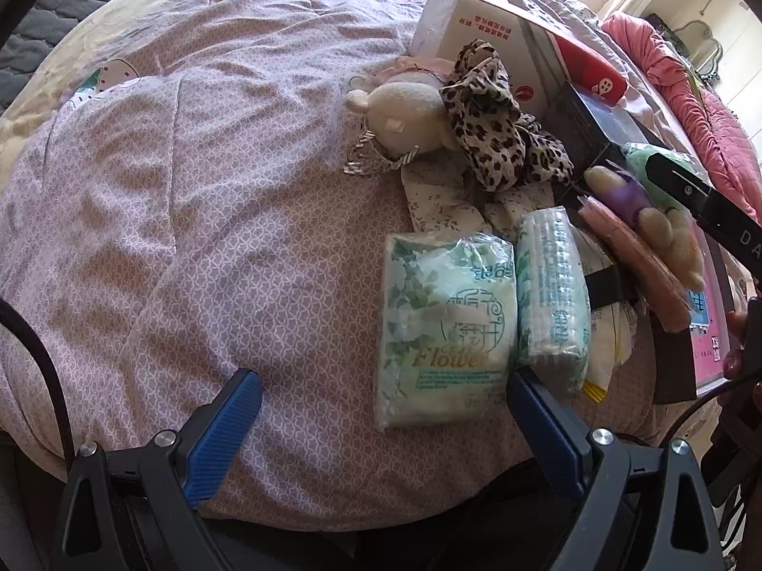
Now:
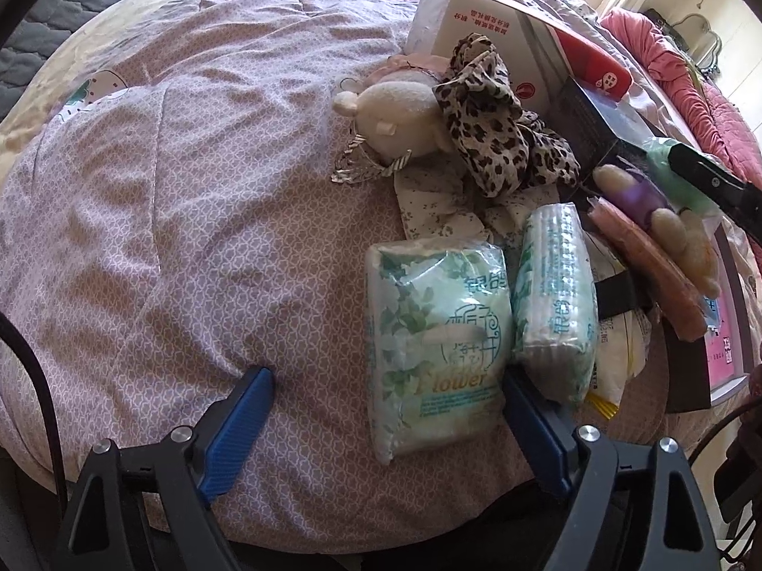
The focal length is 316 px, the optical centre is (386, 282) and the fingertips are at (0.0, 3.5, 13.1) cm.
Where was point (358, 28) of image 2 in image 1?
[366, 27]
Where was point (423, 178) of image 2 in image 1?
[426, 173]
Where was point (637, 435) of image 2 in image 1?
[625, 424]
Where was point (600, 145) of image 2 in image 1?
[593, 147]
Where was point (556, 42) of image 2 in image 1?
[555, 48]
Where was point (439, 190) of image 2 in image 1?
[443, 184]
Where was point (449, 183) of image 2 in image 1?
[451, 178]
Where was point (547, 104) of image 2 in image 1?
[544, 107]
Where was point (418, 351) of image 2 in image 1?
[418, 325]
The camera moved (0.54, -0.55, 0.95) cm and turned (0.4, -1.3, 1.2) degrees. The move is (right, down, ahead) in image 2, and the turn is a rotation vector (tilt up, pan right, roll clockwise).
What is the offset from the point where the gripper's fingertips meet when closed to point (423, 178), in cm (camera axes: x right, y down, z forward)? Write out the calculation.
Same point in image 1: (426, 173)
Lens distortion: small
Without the rotation = (426, 173) rotated by (-0.4, 1.3, -1.2) degrees = (431, 174)
Disparity in x = 431 - 423 = 8 px, too small to triangulate
Depth by eye ~ 13.7 cm
Right of the camera ~ 1.6 cm
Down from the camera ~ -4.7 cm
From the fingertips = (right, down, depth) - fingertips = (1.6, -4.7, 13.7) - (0.0, 3.5, 13.1) = (1.6, -8.2, 0.6) cm
Is that point where the fingertips would close? no
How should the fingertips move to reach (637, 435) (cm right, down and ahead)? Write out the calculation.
Same point in image 1: (625, 424)
Lens distortion: too large to triangulate
Depth by eye ~ 14.1 cm
Right of the camera ~ 16.7 cm
Down from the camera ~ 10.2 cm
From the fingertips = (right, down, depth) - fingertips = (16.7, 10.2, 14.1) - (0.0, 3.5, 13.1) = (16.7, 6.7, 1.0) cm
Is that point where the fingertips would close? no
